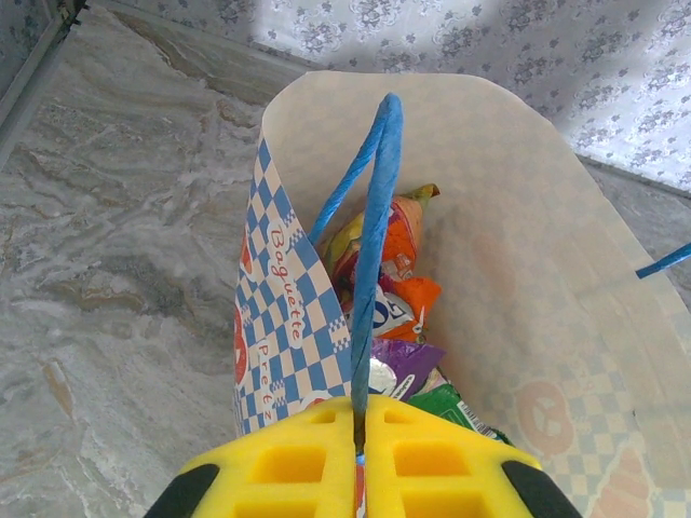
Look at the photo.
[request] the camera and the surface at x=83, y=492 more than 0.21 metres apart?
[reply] Yep
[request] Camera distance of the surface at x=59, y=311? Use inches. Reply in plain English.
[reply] Along the camera's viewing axis, the surface at x=59, y=311 is 14.5 inches out.
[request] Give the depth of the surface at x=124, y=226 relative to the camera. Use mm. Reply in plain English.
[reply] Looking through the camera, the surface at x=124, y=226 is about 417 millimetres away.
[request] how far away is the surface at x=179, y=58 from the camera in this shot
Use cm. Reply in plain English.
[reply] The surface at x=179, y=58 appears at a camera distance of 52.0 centimetres.
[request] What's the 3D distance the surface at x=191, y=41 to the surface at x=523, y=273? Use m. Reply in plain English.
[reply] The straight-line distance between the surface at x=191, y=41 and the surface at x=523, y=273 is 0.498 metres.
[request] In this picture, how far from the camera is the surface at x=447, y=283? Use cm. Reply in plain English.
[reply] Seen from the camera, the surface at x=447, y=283 lies at a depth of 36.8 centimetres.
